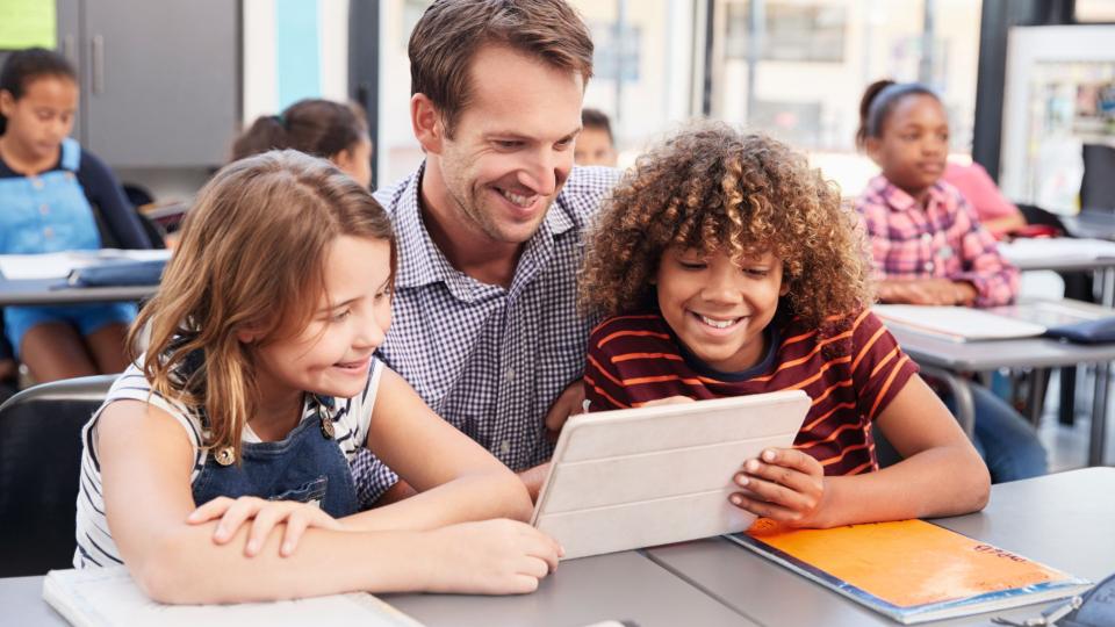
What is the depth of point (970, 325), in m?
2.824
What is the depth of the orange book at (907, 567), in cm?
121.5
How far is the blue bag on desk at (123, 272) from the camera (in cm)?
302.1
